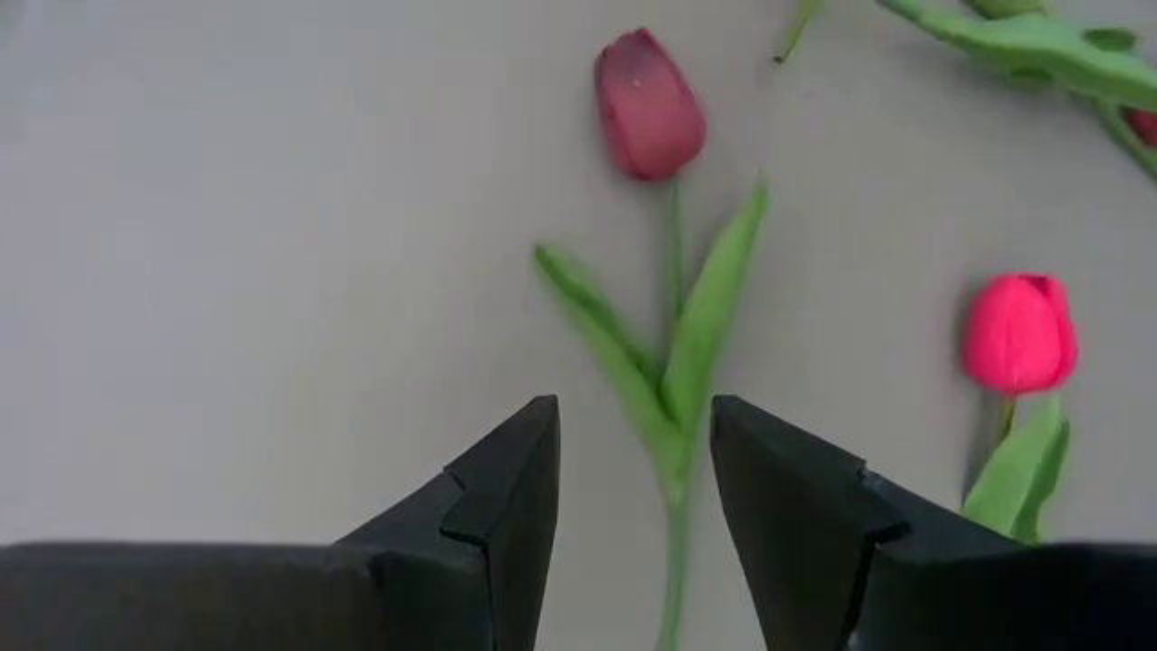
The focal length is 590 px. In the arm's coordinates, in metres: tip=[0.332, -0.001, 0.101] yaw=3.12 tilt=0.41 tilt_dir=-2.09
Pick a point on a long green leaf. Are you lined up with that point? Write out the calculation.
Long green leaf: pixel (709, 310)
Where the gripper would land: (555, 387)
Error right in the picture ≈ 0.051 m
Error up in the picture ≈ 0.027 m
Picture right, in the arm's axes = (cos(yaw), sin(yaw)) = (cos(3.12), sin(3.12)) = (-1.000, 0.022)
Picture up, in the arm's axes = (-sin(yaw), cos(yaw)) = (-0.022, -1.000)
Move = error right * picture right + error up * picture up = 0.051 * (-1.000, 0.022) + 0.027 * (-0.022, -1.000) = (-0.052, -0.026) m
Goal = tip + move = (0.332, -0.001) + (-0.052, -0.026) = (0.280, -0.027) m
Distance to move = sqrt((-0.052)^2 + (-0.026)^2) = 0.058 m
Lined up (within 0.02 m)? 0.058 >= 0.02, so no
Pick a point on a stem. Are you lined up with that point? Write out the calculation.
Stem: pixel (677, 507)
Where the gripper would land: (555, 387)
Error right in the picture ≈ 0.046 m
Error up in the picture ≈ -0.046 m
Picture right, in the arm's axes = (cos(yaw), sin(yaw)) = (cos(3.12), sin(3.12)) = (-1.000, 0.022)
Picture up, in the arm's axes = (-sin(yaw), cos(yaw)) = (-0.022, -1.000)
Move = error right * picture right + error up * picture up = 0.046 * (-1.000, 0.022) + (-0.046) * (-0.022, -1.000) = (-0.045, 0.047) m
Goal = tip + move = (0.332, -0.001) + (-0.045, 0.047) = (0.287, 0.046) m
Distance to move = sqrt((-0.045)^2 + 0.047^2) = 0.065 m
Lined up (within 0.02 m)? 0.065 >= 0.02, so no
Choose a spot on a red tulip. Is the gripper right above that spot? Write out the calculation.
Red tulip: pixel (648, 107)
Where the gripper would land: (555, 387)
Error right in the picture ≈ 0.025 m
Error up in the picture ≈ 0.090 m
Picture right, in the arm's axes = (cos(yaw), sin(yaw)) = (cos(3.12), sin(3.12)) = (-1.000, 0.022)
Picture up, in the arm's axes = (-sin(yaw), cos(yaw)) = (-0.022, -1.000)
Move = error right * picture right + error up * picture up = 0.025 * (-1.000, 0.022) + 0.090 * (-0.022, -1.000) = (-0.027, -0.089) m
Goal = tip + move = (0.332, -0.001) + (-0.027, -0.089) = (0.305, -0.090) m
Distance to move = sqrt((-0.027)^2 + (-0.089)^2) = 0.093 m
Lined up (within 0.02 m)? 0.093 >= 0.02, so no
